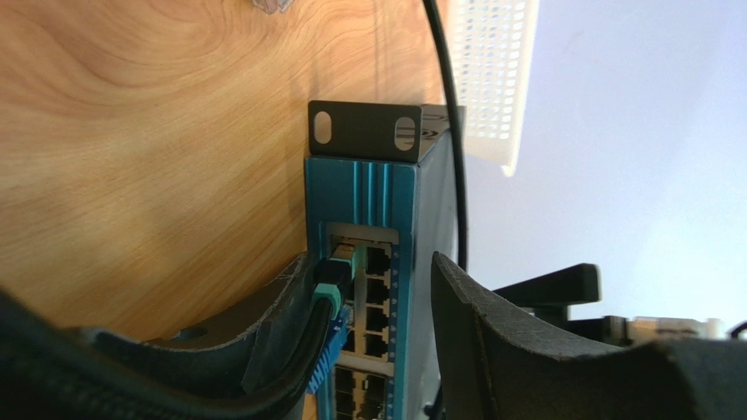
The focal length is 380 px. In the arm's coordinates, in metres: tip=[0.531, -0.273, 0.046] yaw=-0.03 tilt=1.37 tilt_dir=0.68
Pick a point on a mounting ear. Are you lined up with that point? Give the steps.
Mounting ear: at (368, 129)
Where the gripper would land if lowered vertically: (376, 261)
Error right in the picture ≈ -0.008 m
Error up in the picture ≈ 0.051 m
Picture right, in the arm's axes = (cos(yaw), sin(yaw)) = (cos(-0.03), sin(-0.03)) = (1.000, -0.030)
Picture up, in the arm's axes = (-sin(yaw), cos(yaw)) = (0.030, 1.000)
Move = error right × picture right + error up × picture up = -0.008 × (1.000, -0.030) + 0.051 × (0.030, 1.000) = (-0.006, 0.051) m
New position = tip + move = (0.531, -0.273) + (-0.006, 0.051) = (0.525, -0.222) m
Distance to move = √((-0.006)² + 0.051²) = 0.051 m
Lined up (within 0.02 m)? 0.051 ≥ 0.02, so no
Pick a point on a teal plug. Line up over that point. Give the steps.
Teal plug: at (332, 278)
Where the gripper would land if lowered vertically: (376, 261)
Error right in the picture ≈ -0.023 m
Error up in the picture ≈ 0.000 m
Picture right, in the arm's axes = (cos(yaw), sin(yaw)) = (cos(-0.03), sin(-0.03)) = (1.000, -0.030)
Picture up, in the arm's axes = (-sin(yaw), cos(yaw)) = (0.030, 1.000)
Move = error right × picture right + error up × picture up = -0.023 × (1.000, -0.030) + 0.000 × (0.030, 1.000) = (-0.023, 0.001) m
New position = tip + move = (0.531, -0.273) + (-0.023, 0.001) = (0.508, -0.272) m
Distance to move = √((-0.023)² + 0.001²) = 0.023 m
Lined up to begin with (within 0.02 m)? 0.023 ≥ 0.02, so no
